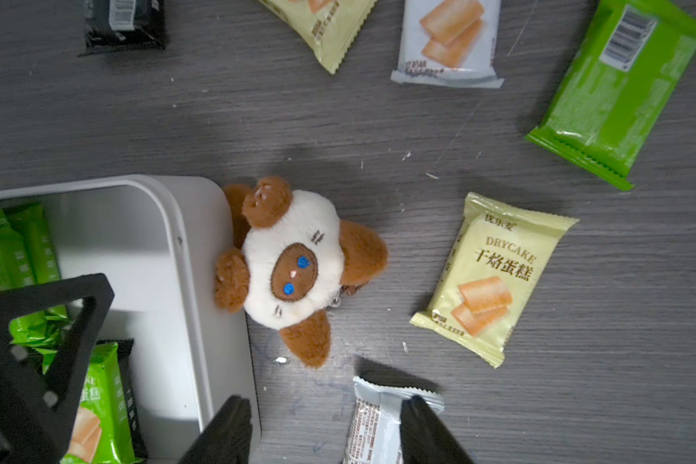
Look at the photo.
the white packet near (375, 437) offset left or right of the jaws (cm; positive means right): 2.4
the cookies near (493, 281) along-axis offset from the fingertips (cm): 7.6
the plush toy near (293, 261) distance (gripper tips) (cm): 7.5
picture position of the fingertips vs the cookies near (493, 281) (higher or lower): lower
